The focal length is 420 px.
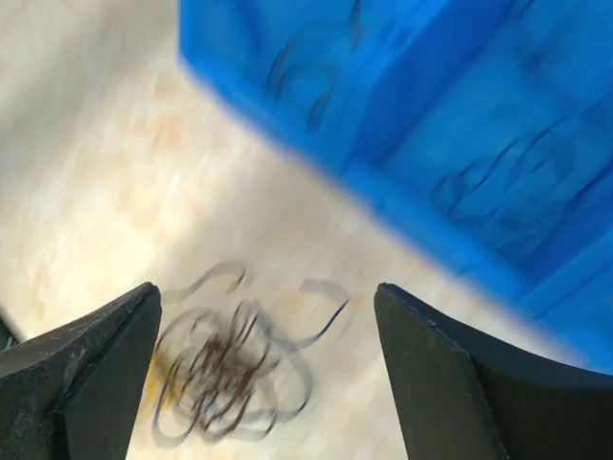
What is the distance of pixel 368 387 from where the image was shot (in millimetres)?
283

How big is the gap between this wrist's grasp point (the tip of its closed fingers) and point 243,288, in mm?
172

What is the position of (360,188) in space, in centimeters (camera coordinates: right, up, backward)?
(3.4, 2.7, -26.8)

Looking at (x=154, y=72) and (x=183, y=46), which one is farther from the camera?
(x=154, y=72)

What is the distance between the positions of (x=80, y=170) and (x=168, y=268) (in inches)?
5.32

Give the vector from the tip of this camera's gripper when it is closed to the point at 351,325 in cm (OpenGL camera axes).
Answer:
(4.5, -4.6, -14.8)

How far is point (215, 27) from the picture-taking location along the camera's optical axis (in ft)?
1.032

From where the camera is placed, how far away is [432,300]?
0.966 feet

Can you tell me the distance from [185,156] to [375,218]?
17.1cm

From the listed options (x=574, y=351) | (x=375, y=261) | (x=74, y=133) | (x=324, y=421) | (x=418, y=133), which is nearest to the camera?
(x=574, y=351)

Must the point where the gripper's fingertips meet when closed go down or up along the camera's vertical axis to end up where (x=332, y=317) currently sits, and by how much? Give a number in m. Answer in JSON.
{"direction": "down", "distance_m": 0.042}

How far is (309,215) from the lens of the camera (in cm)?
32.5

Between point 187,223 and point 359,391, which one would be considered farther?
point 187,223

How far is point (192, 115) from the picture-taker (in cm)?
36.7

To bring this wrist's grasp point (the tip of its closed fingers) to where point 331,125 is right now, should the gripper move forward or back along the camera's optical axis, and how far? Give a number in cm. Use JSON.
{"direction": "forward", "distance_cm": 10.8}

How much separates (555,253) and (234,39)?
0.914 ft

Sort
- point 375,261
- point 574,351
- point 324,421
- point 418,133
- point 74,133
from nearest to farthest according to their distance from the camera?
point 574,351 < point 324,421 < point 375,261 < point 418,133 < point 74,133

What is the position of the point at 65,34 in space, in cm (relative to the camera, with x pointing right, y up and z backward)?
(-25.4, 20.7, -41.9)

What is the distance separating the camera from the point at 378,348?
0.290 m

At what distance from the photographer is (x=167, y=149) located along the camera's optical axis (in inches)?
14.18

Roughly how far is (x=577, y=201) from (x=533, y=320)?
0.102 m

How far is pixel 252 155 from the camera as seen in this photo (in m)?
0.347

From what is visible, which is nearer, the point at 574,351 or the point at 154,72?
the point at 574,351

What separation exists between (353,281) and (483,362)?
0.228 metres

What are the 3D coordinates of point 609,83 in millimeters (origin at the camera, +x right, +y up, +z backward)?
(225, 109, -320)

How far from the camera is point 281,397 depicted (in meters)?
0.288

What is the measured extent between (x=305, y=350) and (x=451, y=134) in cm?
19.7
